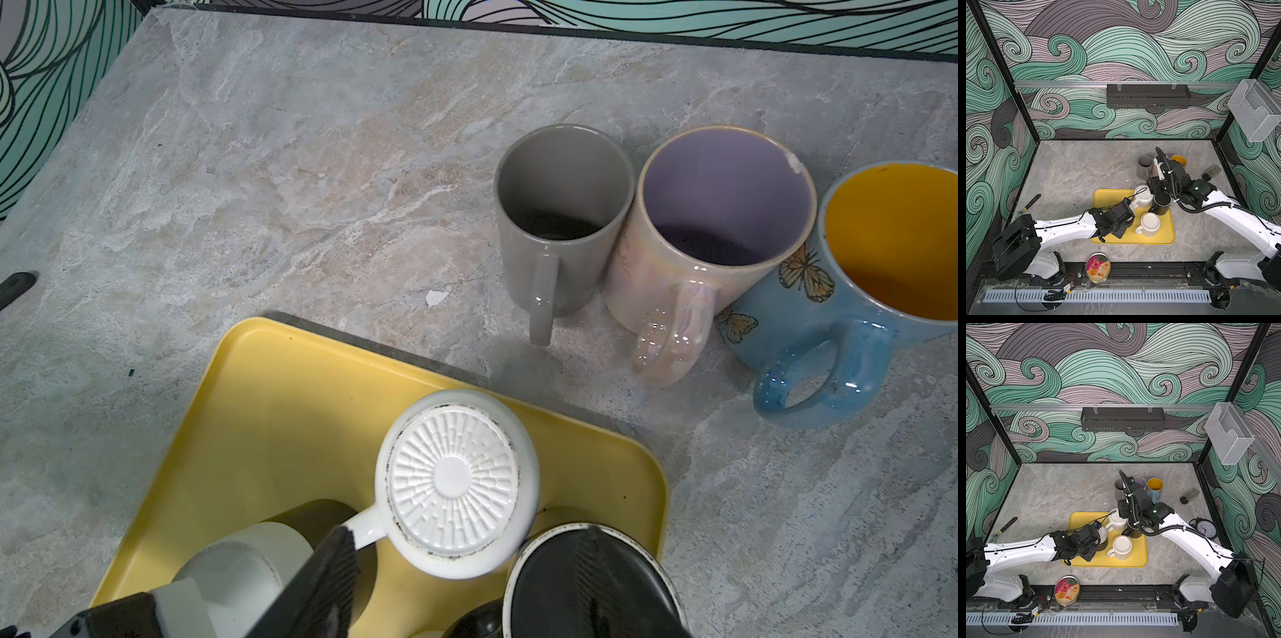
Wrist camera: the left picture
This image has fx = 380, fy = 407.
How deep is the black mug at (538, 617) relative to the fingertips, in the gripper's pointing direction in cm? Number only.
3.6

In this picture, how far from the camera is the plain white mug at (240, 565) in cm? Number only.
19.9

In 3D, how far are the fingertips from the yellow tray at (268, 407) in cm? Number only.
28.5

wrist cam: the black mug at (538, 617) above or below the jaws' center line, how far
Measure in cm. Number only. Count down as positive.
+9.7

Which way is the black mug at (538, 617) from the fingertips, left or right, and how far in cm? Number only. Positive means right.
+3.5

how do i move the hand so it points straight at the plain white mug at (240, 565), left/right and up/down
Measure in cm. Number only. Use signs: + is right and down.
-11.5, +10.5

